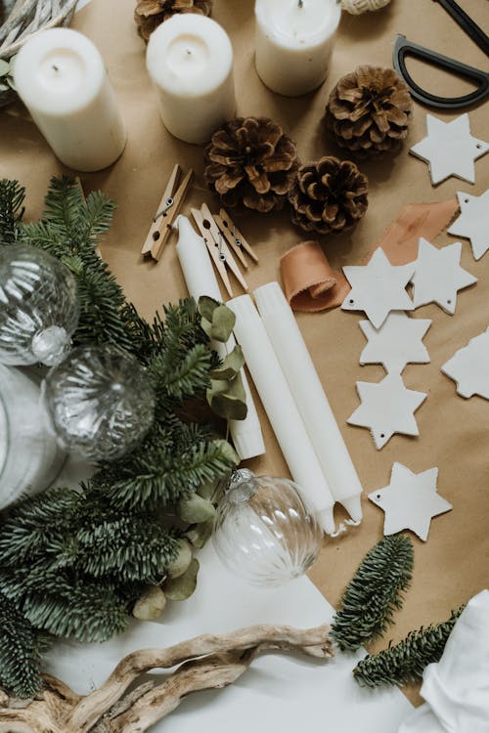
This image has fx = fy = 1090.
The copper ribbon — depth?
Answer:
0.806 m
In three-dimensional space, how far apart are the copper ribbon at pixel 332,282 and the evergreen sprig at pixel 374,592?
Answer:
0.226 m
How far away does the short white pillar candle at pixel 70,99 sit from the point where this was shot?
Answer:
0.752 m
Tell me the distance between the clear glass ornament at pixel 266,530 and the pine cone at pixel 251,163.
Answer:
0.266 m
0.34 m: is the pine cone at pixel 251,163 farther than that from the camera?
Answer:
yes
Give the depth of the clear glass ornament at pixel 266,530 relative to the camera.
Answer:
0.728 m
